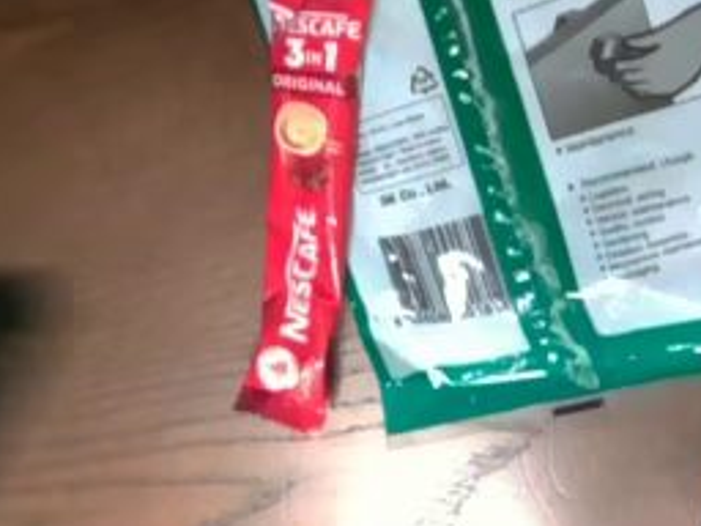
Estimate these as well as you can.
* **the barcode at pixel (447,278) measured width (centimeters):** 3.2
